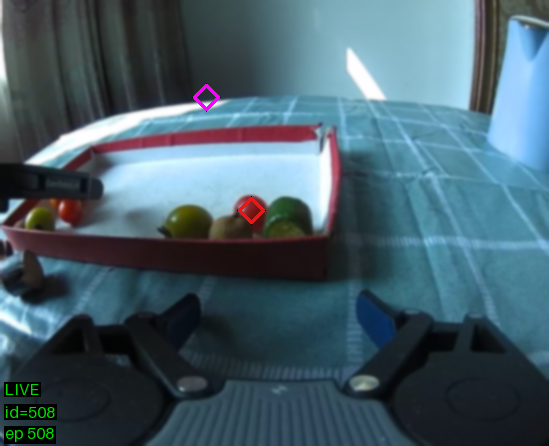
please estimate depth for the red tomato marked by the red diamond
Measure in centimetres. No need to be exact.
21
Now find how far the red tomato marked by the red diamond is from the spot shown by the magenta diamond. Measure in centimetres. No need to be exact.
124
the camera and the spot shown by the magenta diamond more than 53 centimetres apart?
Yes.
